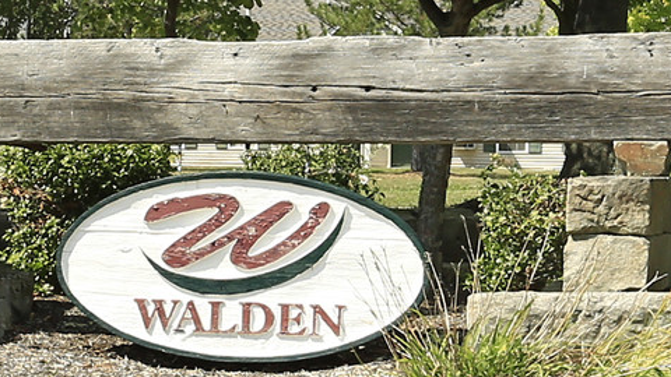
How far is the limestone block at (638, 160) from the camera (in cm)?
737.5
